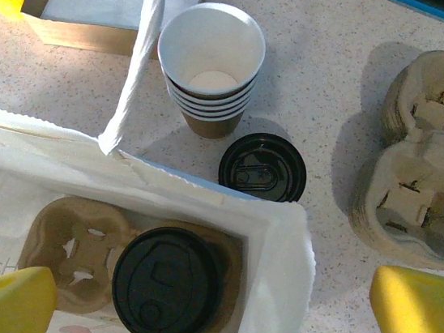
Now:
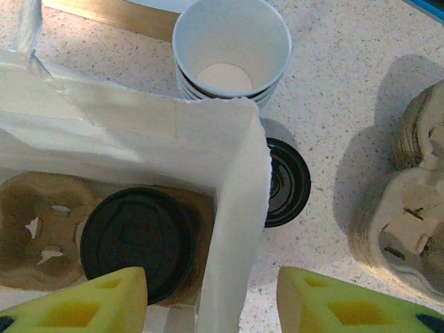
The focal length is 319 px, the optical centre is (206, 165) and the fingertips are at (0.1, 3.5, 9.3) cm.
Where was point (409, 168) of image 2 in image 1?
[396, 143]
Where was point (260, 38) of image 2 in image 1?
[238, 43]
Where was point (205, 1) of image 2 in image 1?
[183, 15]
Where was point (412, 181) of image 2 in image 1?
[401, 155]
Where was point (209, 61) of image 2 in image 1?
[196, 71]
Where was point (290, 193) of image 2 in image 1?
[288, 183]
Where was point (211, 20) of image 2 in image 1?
[191, 33]
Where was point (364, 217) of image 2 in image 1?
[360, 196]
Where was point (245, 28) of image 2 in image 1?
[223, 35]
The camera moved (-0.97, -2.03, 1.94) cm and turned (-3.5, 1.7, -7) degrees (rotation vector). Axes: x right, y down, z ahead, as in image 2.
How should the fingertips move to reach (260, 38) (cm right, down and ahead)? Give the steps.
In image 1: (238, 43)
Lens distortion: small
Corrected for the turn = (238, 43) rotated by (3.5, -1.7, 7) degrees = (245, 25)
Parallax in x = 245 - 260 = -15 px
Pixels from centre = 245 - 206 = 39 px
Depth = (focal length * move right - pixels from centre * move ahead) / parallax = (319 * (-0.97) - 39 * 1.94) / (-15) = (-309.43 - 75.66) / (-15) = -385.09 / (-15) = 25.7 cm
Right of the camera = (x - centre x) * depth / focal length = (260 - 206) * 25.7 / 319 = 4.4 cm
Down from the camera = (y - centre y) * depth / focal length = (38 - 165) * 25.7 / 319 = -10.2 cm
From the fingertips = (right, down, depth) - fingertips = (4.4, -10.2, 25.7) - (0.1, 3.5, 9.3) = (4.3, -13.7, 16.4) cm
Between the fingers? no
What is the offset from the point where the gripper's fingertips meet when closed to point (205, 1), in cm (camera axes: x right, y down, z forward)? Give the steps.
In image 1: (183, 15)
Lens distortion: small
Corrected for the turn = (183, 15) rotated by (3.5, -1.7, 7) degrees = (193, -12)
Parallax in y = -12 - 1 = -13 px
Pixels from centre = -12 - 165 = -177 px
Depth = (focal length * move down - pixels from centre * move ahead) / parallax = (319 * (-2.03) - (-177) * 1.94) / (-13) = (-647.57 - (-343.38)) / (-13) = -304.19 / (-13) = 23.4 cm
Right of the camera = (x - centre x) * depth / focal length = (205 - 206) * 23.4 / 319 = -0.1 cm
Down from the camera = (y - centre y) * depth / focal length = (1 - 165) * 23.4 / 319 = -12.0 cm
From the fingertips = (right, down, depth) - fingertips = (-0.1, -12.0, 23.4) - (0.1, 3.5, 9.3) = (-0.2, -15.5, 14.1) cm
Between the fingers? no
